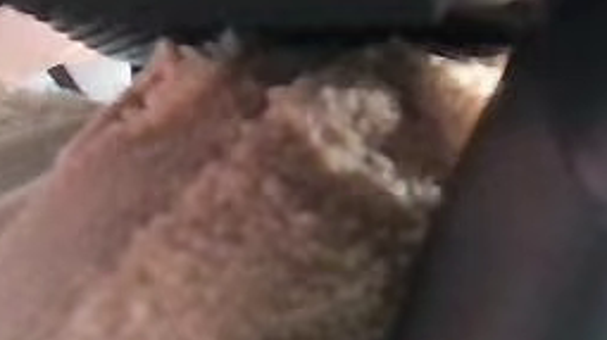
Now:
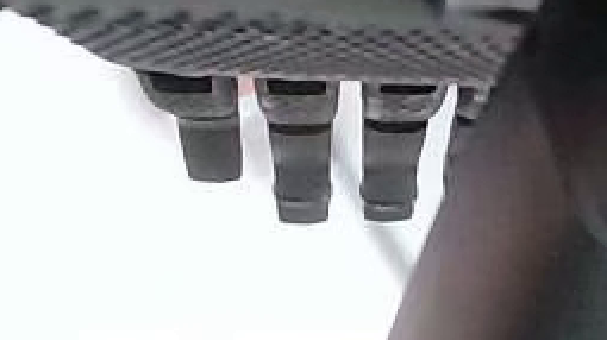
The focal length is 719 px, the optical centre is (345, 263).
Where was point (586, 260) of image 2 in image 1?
on the gripper
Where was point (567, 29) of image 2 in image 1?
on the gripper
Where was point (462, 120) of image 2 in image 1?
moved
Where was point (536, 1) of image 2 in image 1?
on the gripper
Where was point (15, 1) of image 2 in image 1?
on the gripper
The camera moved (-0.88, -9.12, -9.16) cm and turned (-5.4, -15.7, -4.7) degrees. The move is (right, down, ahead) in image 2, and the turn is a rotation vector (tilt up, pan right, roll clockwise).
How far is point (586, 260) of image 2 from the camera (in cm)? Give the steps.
Same point in image 1: it moves with the camera, so can't triangulate
Estimated depth ~ 5.6 cm
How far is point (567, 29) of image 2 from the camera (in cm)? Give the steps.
Same point in image 1: it moves with the camera, so can't triangulate
Estimated depth ~ 5.8 cm
